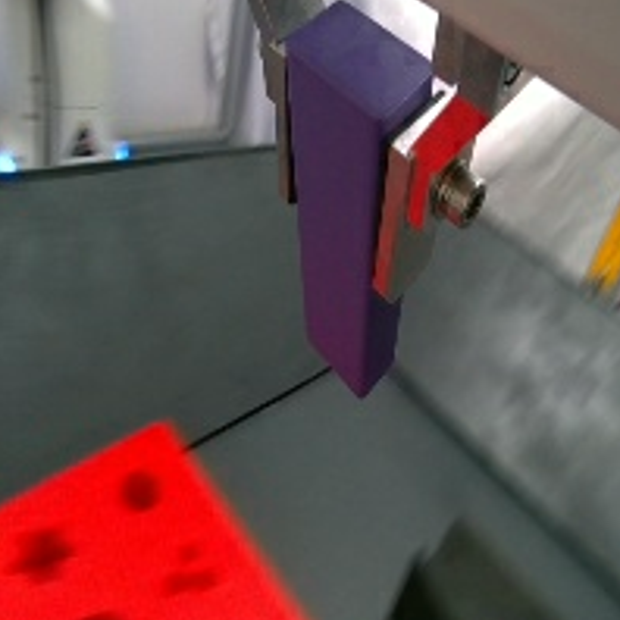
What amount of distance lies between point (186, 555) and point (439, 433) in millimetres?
344

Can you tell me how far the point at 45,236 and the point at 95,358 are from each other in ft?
0.28

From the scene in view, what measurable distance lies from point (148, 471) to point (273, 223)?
26.4 centimetres

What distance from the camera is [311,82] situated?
121mm

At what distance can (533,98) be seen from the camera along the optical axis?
65.6 centimetres

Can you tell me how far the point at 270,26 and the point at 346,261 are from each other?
0.05m

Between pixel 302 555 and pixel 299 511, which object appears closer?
pixel 302 555

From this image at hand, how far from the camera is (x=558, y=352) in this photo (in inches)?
22.79

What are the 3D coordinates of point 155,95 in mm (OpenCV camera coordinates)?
(-320, -333, 1021)

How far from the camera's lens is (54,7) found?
20.53 inches

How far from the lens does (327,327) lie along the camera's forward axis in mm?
183

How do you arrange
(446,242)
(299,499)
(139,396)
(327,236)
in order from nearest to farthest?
(327,236) → (139,396) → (299,499) → (446,242)

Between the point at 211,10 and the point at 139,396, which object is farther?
the point at 211,10

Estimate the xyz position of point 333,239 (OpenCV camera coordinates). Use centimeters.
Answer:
(0.7, -1.6, 15.1)

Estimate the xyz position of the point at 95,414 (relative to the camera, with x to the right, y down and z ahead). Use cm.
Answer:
(-18.3, 6.7, 42.0)

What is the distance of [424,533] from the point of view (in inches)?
19.09

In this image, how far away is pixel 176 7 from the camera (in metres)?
0.98

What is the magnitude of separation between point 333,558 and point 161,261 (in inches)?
10.39

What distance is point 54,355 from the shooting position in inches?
15.86

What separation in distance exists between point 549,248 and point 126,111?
800 millimetres

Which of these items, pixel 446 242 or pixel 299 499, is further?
pixel 446 242

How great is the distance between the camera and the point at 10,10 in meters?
0.52

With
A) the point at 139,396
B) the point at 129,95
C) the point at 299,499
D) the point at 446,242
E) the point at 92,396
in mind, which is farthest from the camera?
the point at 129,95
